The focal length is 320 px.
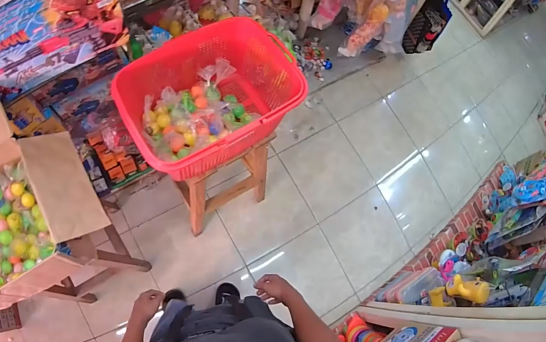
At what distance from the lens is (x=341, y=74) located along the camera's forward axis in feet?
5.864

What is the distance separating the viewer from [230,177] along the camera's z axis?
151.4cm

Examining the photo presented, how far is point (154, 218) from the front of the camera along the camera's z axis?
138.3 centimetres

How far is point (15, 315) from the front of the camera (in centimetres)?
105.9

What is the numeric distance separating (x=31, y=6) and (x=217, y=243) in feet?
3.959

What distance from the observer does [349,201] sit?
63.09 inches

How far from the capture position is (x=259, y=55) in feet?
2.648

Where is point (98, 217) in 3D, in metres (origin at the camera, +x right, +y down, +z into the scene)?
(-0.350, 0.098, 0.577)

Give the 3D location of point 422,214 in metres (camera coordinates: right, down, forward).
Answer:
(0.864, 0.239, 1.672)

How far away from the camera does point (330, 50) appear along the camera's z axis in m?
1.763

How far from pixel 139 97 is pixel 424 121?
1777mm

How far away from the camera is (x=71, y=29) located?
528 millimetres

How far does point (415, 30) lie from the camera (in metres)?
1.606

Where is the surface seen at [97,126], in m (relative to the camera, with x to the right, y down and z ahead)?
(-0.730, -0.190, 1.194)

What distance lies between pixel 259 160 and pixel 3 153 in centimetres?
76.5

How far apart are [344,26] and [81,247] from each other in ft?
6.457

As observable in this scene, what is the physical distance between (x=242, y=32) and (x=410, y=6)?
103.2 cm
